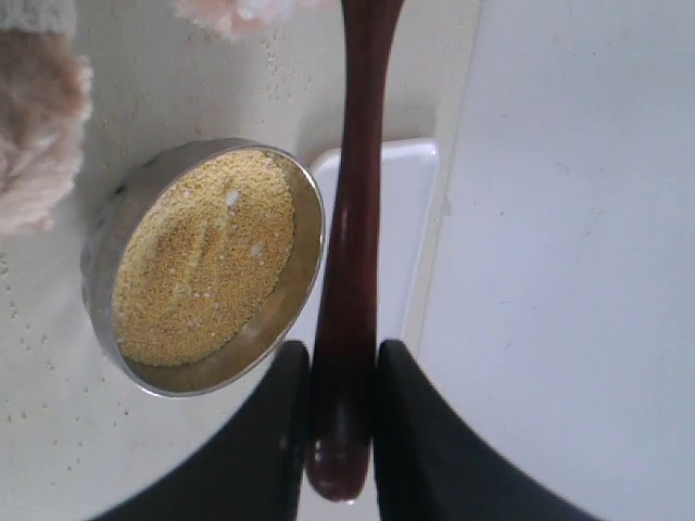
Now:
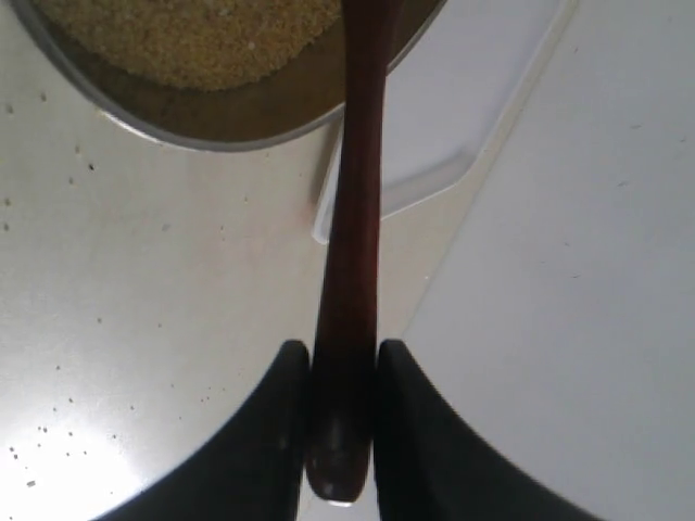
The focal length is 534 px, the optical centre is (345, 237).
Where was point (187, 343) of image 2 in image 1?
out of view
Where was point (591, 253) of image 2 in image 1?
[508, 402]
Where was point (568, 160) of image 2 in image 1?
[469, 332]
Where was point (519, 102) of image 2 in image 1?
[423, 296]
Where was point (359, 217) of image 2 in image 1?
moved
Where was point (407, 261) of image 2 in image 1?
hidden
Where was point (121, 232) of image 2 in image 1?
[142, 453]
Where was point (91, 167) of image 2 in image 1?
[125, 413]
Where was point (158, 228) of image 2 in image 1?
[165, 445]
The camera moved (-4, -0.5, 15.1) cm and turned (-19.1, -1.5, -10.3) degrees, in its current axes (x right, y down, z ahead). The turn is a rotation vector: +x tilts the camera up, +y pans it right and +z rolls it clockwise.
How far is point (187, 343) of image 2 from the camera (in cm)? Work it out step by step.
Same point in image 1: out of view, so can't triangulate
Depth: about 34.1 cm
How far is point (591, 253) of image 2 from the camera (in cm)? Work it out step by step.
Same point in image 1: (508, 402)
Lens distortion: small
Corrected for the turn = (508, 402) rotated by (19.1, 1.5, 10.3) degrees = (499, 247)
Disparity in x = 499 - 591 = -92 px
Pixels from centre = 499 - 345 = 154 px
Depth = (focal length * move right - pixels from centre * move ahead) / disparity = (534 * (-4) - 154 * 15.1) / (-92) = (-2136 - 2325.4) / (-92) = -4461.4 / (-92) = 48.5 cm
